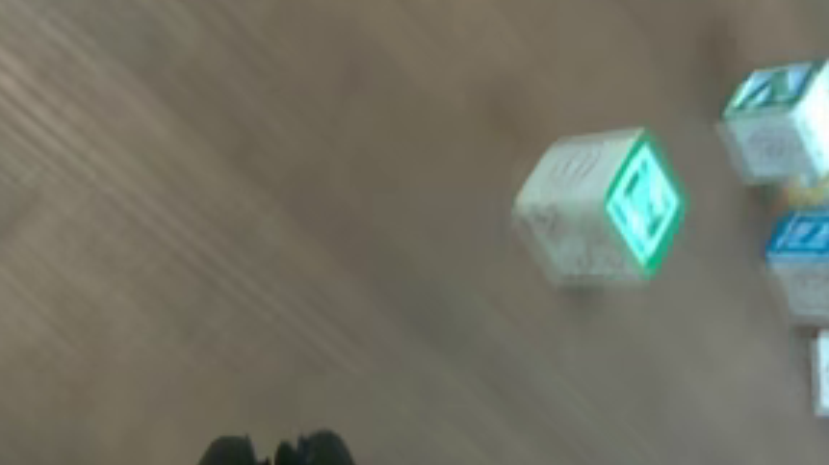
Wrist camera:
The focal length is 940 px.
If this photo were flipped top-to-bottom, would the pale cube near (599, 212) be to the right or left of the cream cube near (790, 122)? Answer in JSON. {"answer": "left"}
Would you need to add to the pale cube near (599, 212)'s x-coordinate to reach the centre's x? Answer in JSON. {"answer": "no"}
